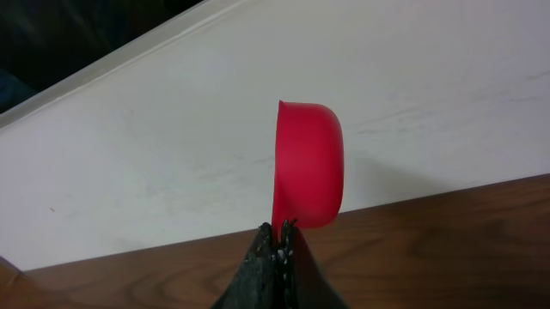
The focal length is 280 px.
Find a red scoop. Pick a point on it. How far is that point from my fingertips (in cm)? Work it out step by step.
Where the fingertips would meet: pixel (271, 255), depth ≈ 9.5 cm
Red scoop: pixel (308, 145), depth ≈ 9.8 cm
Forward = object depth - fingertip depth = 9.8 - 9.5 = 0.3 cm
Right of the fingertips ≈ 1.3 cm
Down from the fingertips ≈ -3.7 cm
Total distance = √(forward² + right² + down²) = √(0.3² + 1.3² + (-3.7)²) = 3.9 cm
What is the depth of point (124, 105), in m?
0.44
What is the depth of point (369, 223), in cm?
44.2
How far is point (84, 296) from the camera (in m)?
0.60
